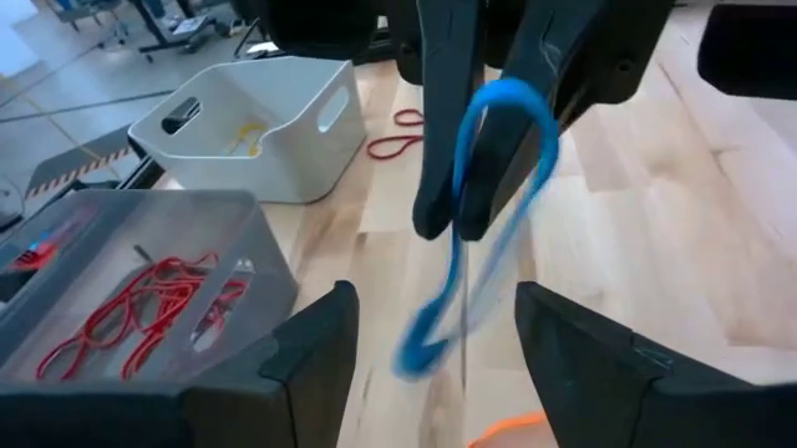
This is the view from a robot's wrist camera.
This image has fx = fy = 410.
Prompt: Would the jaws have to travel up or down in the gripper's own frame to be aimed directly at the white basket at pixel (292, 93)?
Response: up

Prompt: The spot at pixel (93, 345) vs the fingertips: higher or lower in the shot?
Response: lower

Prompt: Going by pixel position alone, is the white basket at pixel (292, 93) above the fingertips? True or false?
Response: true

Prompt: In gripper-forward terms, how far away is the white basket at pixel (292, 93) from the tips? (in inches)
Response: 14.4 in

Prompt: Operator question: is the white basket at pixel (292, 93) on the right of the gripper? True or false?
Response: false

